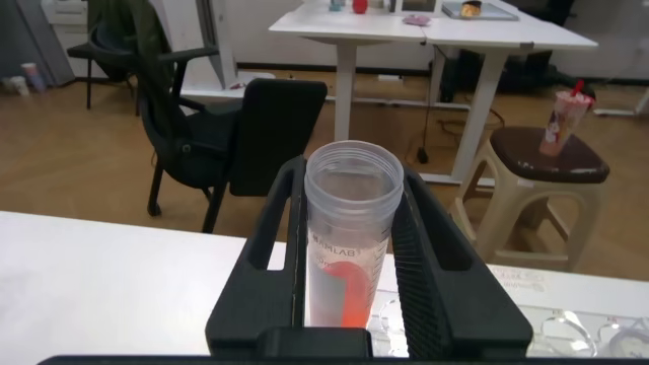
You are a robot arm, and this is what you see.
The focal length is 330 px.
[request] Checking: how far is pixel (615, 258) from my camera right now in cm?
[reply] 128 cm
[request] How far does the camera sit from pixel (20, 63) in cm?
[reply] 254 cm
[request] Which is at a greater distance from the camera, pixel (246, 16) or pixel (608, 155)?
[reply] pixel (246, 16)
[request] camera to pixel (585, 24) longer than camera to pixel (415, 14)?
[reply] yes
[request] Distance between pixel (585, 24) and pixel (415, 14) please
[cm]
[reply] 200 cm
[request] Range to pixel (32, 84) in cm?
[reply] 261 cm
